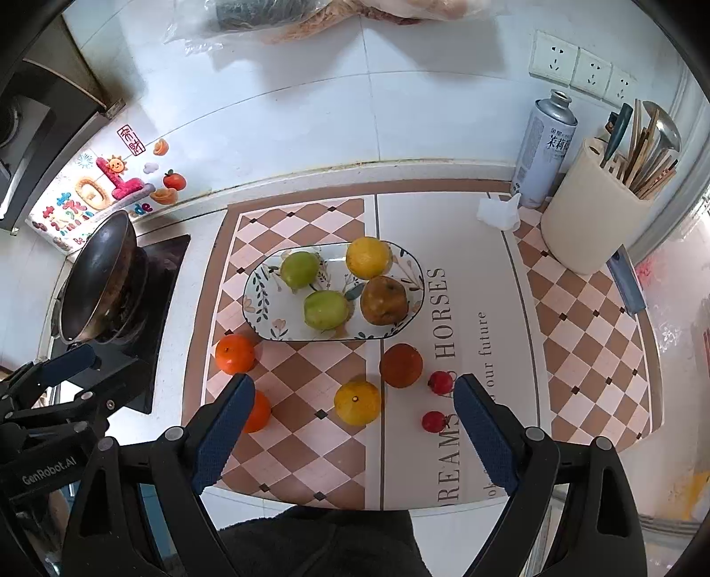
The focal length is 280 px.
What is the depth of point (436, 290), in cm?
40.3
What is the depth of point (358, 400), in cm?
30.0
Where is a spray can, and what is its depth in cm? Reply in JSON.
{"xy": [553, 123], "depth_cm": 26.7}
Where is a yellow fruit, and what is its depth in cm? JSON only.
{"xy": [368, 257], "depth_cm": 37.0}
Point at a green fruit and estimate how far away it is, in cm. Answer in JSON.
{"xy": [326, 311], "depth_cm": 35.5}
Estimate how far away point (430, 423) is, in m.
0.307
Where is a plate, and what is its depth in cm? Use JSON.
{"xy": [272, 307], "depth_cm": 42.3}
